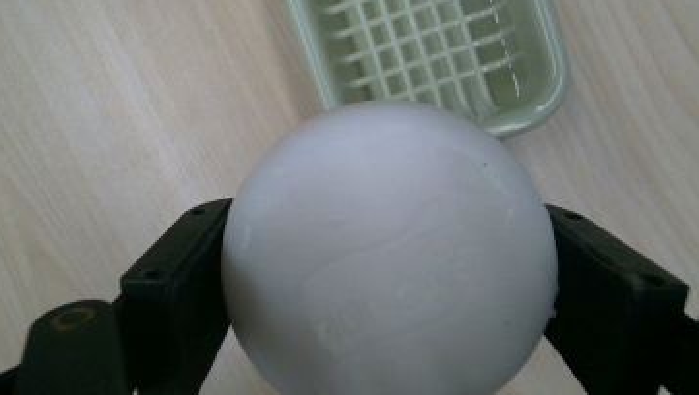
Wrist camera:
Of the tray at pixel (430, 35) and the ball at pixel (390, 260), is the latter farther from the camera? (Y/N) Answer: N
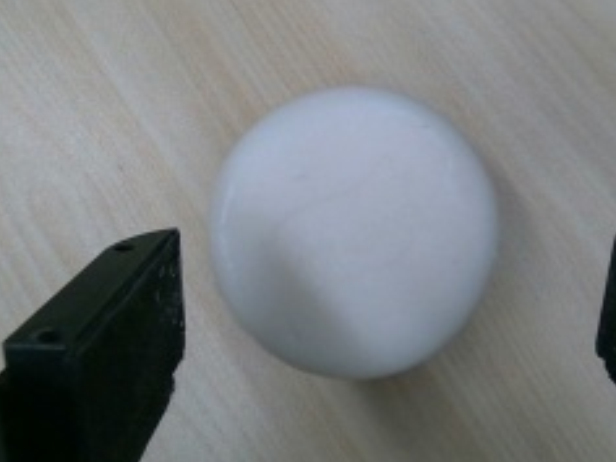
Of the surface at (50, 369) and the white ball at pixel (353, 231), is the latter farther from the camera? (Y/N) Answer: Y
